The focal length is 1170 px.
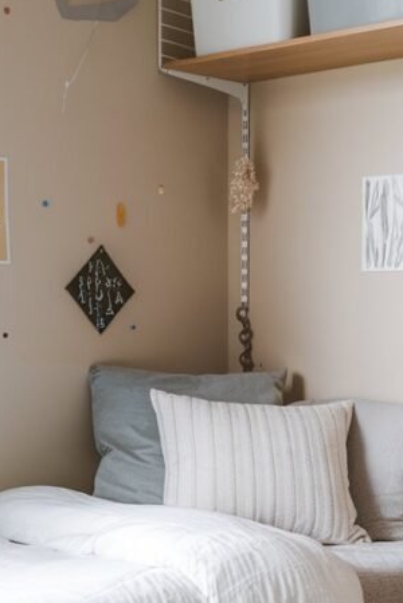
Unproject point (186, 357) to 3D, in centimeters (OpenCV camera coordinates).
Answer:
(-4, 16, 339)

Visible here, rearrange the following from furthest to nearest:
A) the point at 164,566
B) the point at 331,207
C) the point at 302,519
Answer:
the point at 331,207, the point at 302,519, the point at 164,566

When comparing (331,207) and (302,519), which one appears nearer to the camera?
(302,519)

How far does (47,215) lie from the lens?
3047mm

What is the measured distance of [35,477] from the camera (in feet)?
9.94

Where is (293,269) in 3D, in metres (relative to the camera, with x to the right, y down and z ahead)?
(0.26, -0.09, 3.35)

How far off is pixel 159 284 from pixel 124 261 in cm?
14

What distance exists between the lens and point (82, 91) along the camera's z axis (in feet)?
10.3

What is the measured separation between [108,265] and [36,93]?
484 millimetres

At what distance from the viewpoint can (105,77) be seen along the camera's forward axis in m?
3.20

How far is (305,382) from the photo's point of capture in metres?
3.30

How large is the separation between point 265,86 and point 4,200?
2.99 feet

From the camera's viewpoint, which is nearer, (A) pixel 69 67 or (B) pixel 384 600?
(B) pixel 384 600

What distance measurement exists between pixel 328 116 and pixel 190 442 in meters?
1.05

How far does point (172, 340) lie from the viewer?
3.36 m

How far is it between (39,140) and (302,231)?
0.78 m

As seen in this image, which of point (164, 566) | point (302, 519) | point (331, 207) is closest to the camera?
point (164, 566)

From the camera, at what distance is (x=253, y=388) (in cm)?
312

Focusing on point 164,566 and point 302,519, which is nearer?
point 164,566

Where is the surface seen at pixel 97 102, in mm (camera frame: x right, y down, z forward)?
(-275, -529, 3182)

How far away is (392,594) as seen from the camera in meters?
2.44

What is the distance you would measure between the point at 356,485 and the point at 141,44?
136cm

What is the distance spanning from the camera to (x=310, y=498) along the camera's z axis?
2.69 metres
